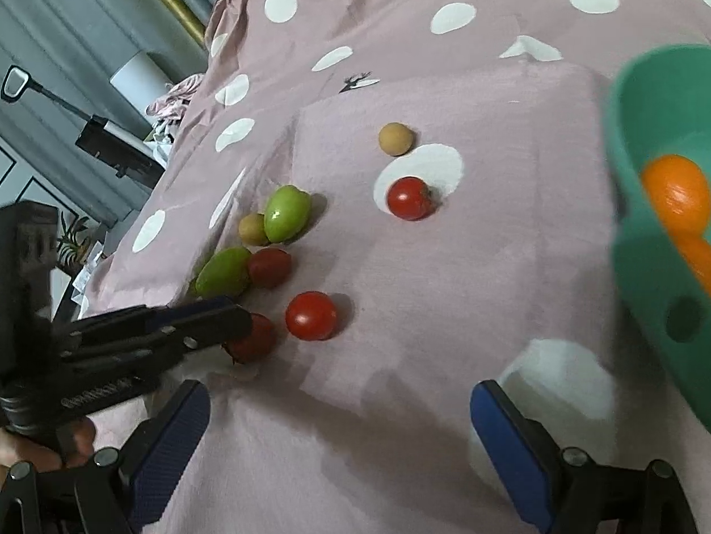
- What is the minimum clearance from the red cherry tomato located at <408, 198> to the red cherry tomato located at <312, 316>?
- ~66 mm
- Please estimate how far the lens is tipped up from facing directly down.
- ~43°
